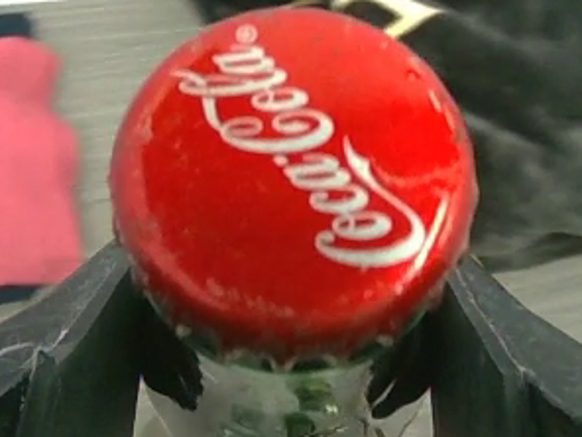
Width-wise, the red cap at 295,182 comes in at 50 mm.
